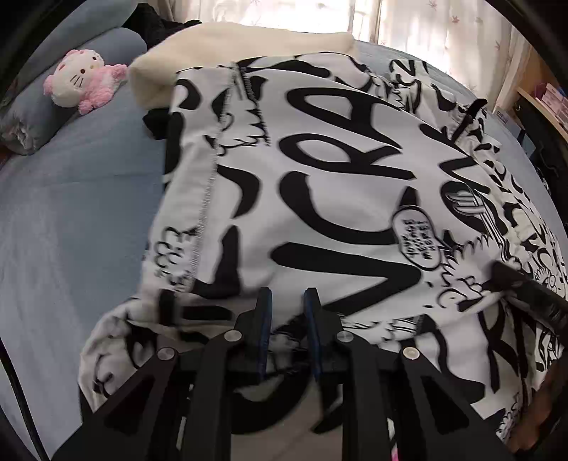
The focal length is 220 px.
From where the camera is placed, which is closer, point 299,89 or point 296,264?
point 296,264

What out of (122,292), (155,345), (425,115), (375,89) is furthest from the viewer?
(425,115)

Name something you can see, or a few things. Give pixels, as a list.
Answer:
- dark bar (529, 294)
- cream folded garment (249, 46)

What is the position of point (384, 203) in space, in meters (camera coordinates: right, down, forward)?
(0.065, -0.024, 0.128)

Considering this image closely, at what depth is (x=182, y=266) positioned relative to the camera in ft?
0.35

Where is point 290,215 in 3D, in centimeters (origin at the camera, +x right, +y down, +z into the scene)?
(0.4, -1.3, 11.7)

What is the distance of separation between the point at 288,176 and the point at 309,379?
0.11 m

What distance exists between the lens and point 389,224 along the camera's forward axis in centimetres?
12.5

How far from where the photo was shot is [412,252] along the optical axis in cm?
11.9

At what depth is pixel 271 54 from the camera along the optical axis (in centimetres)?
16.0

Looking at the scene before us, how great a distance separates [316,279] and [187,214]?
0.08m

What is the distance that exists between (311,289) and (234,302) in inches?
1.52

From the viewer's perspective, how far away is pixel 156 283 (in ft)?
0.33

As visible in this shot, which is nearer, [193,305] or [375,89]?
[193,305]

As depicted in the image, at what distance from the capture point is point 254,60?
5.74 inches

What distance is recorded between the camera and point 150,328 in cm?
9.6

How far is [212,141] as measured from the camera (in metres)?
0.14

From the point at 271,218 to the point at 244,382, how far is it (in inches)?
3.17
